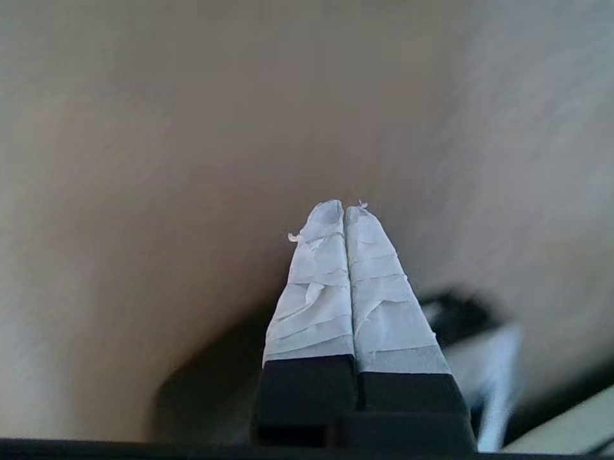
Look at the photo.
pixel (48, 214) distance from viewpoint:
0.422 meters
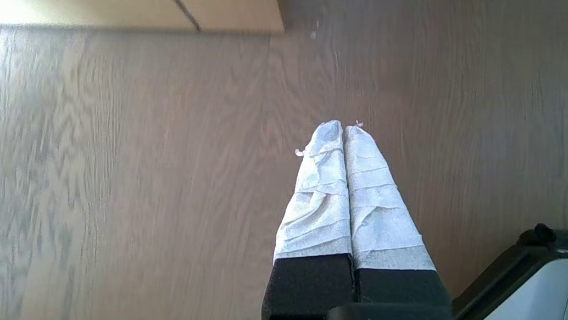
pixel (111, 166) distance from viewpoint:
0.679 meters
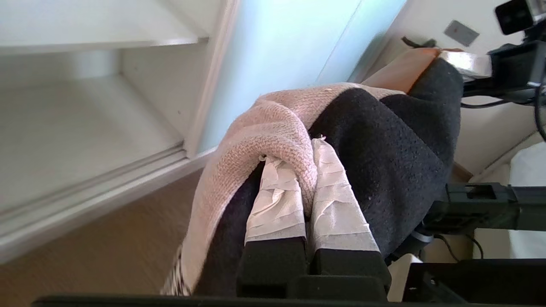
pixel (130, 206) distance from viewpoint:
0.978 meters
